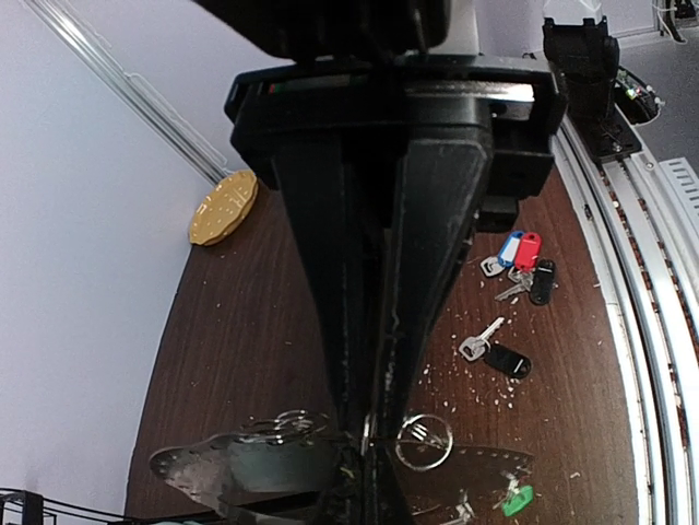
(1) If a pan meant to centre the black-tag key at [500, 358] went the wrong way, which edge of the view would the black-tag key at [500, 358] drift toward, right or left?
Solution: Right
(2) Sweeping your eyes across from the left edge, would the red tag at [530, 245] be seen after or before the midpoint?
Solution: After
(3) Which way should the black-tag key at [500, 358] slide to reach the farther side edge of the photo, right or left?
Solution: Left
